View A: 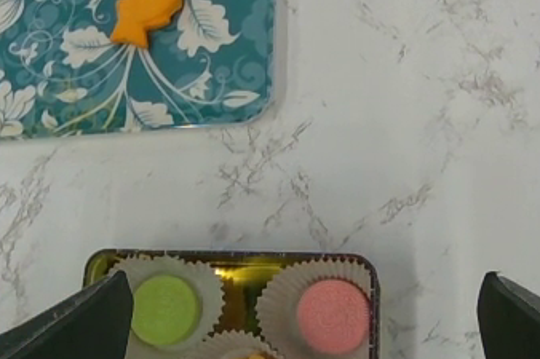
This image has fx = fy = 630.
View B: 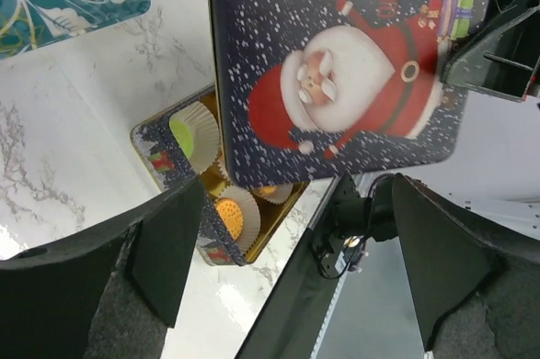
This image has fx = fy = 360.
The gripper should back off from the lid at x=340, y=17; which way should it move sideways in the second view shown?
Left.
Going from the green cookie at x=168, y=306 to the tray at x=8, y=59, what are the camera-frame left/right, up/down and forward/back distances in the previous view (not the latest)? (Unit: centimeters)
Left by 14.1 centimeters / up by 17.5 centimeters / forward by 8.2 centimeters.
